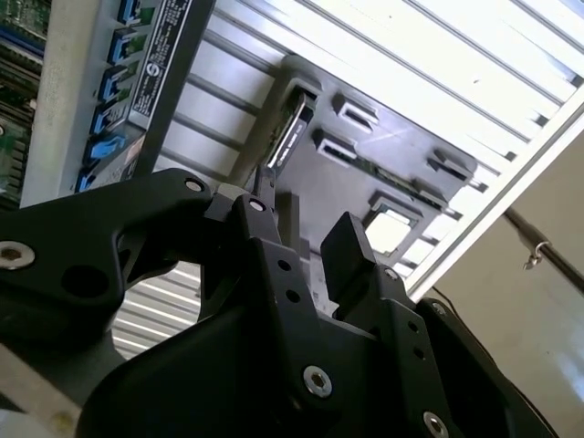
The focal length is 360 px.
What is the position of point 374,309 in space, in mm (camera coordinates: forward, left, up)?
(103, -24, -26)

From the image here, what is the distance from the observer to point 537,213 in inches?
53.90

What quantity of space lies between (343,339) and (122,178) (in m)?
0.291

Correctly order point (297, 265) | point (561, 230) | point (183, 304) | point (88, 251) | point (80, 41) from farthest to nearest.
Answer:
point (561, 230), point (183, 304), point (80, 41), point (297, 265), point (88, 251)

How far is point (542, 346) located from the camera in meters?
1.808

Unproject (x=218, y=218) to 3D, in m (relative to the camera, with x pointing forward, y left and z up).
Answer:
(0.106, 0.021, 0.000)

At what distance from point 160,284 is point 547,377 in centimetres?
229.4

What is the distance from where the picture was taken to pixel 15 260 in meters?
0.060

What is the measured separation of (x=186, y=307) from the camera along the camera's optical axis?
0.469 m

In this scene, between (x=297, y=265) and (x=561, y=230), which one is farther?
(x=561, y=230)

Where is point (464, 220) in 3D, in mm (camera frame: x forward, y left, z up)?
(399, -193, -2)

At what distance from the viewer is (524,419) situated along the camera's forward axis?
0.262 ft

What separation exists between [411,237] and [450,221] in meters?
0.046

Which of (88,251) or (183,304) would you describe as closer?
(88,251)

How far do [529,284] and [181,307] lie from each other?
1.651 meters

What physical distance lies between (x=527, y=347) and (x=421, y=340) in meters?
2.168

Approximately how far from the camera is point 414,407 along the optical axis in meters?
0.067

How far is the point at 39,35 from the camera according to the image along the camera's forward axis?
0.283 meters

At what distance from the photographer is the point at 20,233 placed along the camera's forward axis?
0.065m

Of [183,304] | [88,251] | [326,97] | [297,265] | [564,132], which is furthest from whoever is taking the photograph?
[183,304]

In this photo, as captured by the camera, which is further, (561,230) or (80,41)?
(561,230)

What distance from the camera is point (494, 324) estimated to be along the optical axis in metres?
1.710

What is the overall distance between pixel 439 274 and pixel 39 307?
0.446 meters
